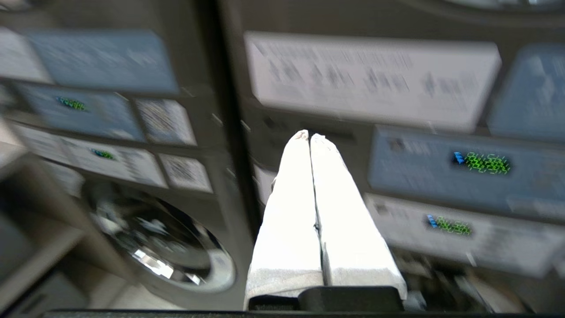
### The surface at column 53, row 18 is how far from the camera in inches? Tell me briefly.
Somewhere near 17.1 inches.

### What distance separates the surface at column 39, row 241 from the camera in inches? Tell me briefly.
44.0 inches or so.

### Estimate how far from the lens the surface at column 488, row 205 is. In inches, please. Tell me briefly.
Looks like 16.3 inches.

### Depth order question: does the surface at column 83, row 295 come after the surface at column 234, row 56 going away from the camera? Yes or no?
yes

### What's the depth to the surface at column 109, row 28 in inches? Tell me briefly.
Looks like 16.6 inches.

### Based on this photo, what's the distance between the surface at column 106, row 225 and the surface at column 53, row 18 in inches? Tell me briefly.
Roughly 29.3 inches in a straight line.

### How far does the surface at column 109, row 28 sit from the surface at column 83, row 295 in inches? Tell me briefly.
Close to 52.8 inches.

